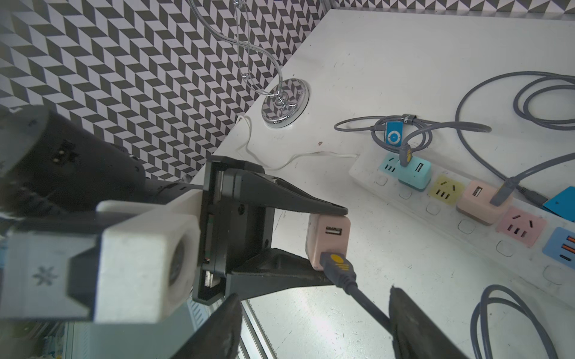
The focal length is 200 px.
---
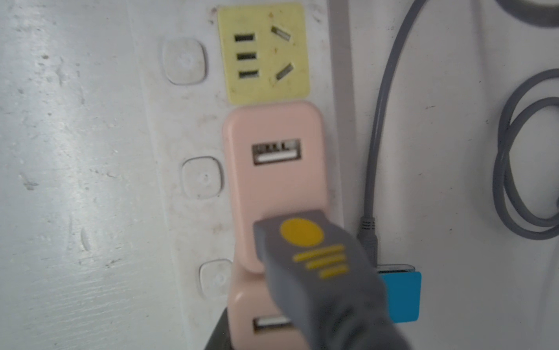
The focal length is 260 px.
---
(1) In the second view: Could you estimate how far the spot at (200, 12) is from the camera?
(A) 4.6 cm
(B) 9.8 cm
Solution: (B) 9.8 cm
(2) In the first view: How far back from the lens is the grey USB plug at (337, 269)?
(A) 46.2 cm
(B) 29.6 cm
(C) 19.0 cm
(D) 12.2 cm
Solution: (D) 12.2 cm
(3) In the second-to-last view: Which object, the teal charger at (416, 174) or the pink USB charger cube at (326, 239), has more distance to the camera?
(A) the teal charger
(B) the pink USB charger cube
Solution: (A) the teal charger
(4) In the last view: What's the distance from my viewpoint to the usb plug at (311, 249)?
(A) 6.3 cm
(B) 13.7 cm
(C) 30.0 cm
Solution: (A) 6.3 cm
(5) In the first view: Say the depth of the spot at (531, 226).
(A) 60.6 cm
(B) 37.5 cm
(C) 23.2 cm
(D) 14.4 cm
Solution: (C) 23.2 cm
